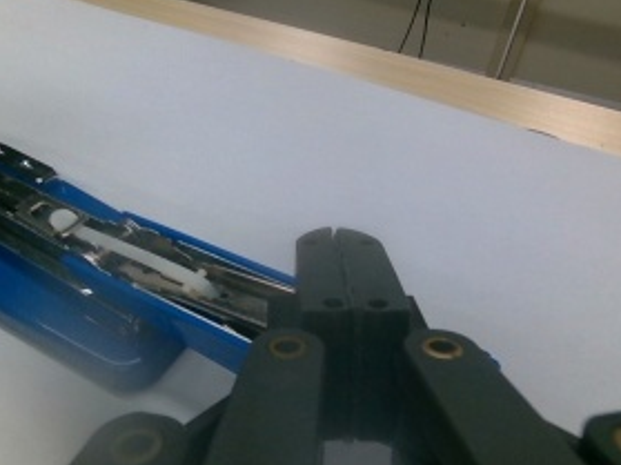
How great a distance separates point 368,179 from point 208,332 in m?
0.128

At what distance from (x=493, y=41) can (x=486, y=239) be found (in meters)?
1.229

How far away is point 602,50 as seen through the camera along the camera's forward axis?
117.1 cm

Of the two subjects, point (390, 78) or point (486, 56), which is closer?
point (390, 78)

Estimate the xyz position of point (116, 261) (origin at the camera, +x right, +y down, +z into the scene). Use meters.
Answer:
(-0.053, 0.008, 0.131)

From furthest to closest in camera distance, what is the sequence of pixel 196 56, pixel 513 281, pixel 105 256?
1. pixel 196 56
2. pixel 513 281
3. pixel 105 256

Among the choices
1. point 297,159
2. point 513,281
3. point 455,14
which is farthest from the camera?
point 455,14

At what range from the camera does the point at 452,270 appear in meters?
0.181

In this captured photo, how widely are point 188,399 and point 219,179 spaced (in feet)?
0.340

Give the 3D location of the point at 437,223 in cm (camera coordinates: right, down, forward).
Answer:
(5.2, -0.4, 20.0)

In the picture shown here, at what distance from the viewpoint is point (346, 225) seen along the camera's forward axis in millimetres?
194

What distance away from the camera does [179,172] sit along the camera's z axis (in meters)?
0.213

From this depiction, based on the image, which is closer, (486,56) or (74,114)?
(74,114)

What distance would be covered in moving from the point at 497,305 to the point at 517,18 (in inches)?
48.60

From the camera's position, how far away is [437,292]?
173mm

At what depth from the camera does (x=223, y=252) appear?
137 mm

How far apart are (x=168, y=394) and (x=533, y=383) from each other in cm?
10.9

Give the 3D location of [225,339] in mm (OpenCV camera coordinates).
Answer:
(-18, 22, 100)

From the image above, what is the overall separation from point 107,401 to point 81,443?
13 millimetres

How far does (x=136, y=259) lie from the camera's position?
13.2 cm

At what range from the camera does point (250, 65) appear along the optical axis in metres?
0.294

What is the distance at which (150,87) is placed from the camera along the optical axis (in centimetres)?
26.7
